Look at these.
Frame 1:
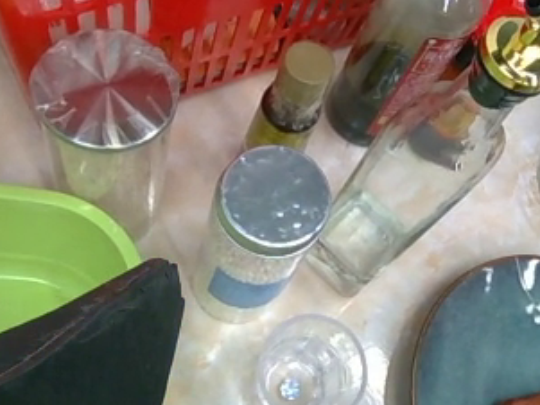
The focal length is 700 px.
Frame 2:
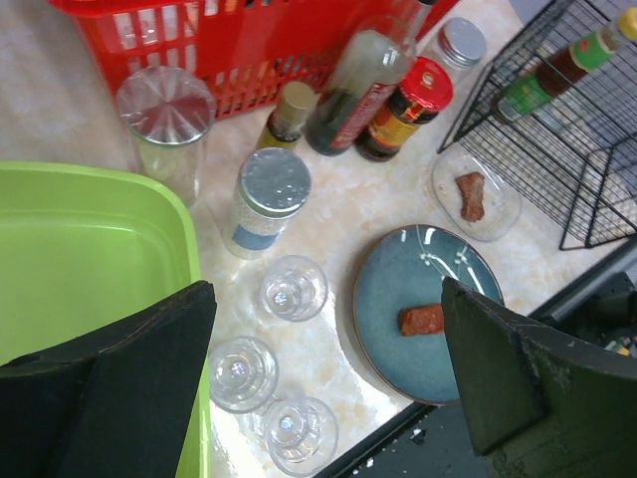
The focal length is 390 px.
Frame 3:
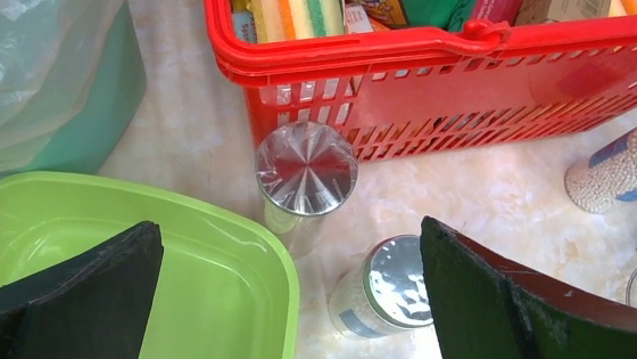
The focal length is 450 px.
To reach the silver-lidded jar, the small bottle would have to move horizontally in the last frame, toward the left.
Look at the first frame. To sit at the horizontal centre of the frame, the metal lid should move right.
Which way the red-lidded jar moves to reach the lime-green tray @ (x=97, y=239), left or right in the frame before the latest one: left.
